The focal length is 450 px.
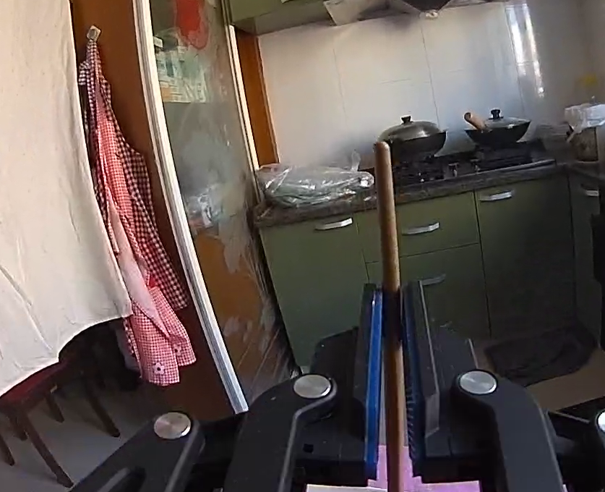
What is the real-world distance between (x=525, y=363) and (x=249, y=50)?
6.259 ft

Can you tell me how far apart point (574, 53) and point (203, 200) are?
6.374ft

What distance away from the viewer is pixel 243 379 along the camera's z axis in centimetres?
148.8

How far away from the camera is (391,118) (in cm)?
209.7

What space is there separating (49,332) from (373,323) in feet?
3.946

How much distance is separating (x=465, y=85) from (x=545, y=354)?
4.378ft

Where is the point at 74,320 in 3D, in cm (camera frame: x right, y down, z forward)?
(-68.0, 23.4, 118.7)

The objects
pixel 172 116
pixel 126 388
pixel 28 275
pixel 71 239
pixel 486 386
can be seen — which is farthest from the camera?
pixel 126 388

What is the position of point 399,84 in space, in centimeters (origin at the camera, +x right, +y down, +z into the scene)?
(46.3, -79.1, 204.7)

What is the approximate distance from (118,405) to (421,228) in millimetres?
1735

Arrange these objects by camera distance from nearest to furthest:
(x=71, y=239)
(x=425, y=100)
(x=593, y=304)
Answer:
(x=71, y=239) → (x=593, y=304) → (x=425, y=100)

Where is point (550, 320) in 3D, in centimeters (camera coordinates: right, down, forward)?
(107.5, 36.1, 173.7)

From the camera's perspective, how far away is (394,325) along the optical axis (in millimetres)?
116

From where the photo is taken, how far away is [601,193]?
1.229 m

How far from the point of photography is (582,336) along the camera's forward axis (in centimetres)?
163.6

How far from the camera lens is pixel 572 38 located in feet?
5.923

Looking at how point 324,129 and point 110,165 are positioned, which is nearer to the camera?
point 110,165

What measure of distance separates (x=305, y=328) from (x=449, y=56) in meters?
1.467

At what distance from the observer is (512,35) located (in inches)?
73.80

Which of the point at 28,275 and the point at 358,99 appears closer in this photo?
the point at 28,275

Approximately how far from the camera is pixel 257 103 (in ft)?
6.853

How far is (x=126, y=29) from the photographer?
114.2 cm
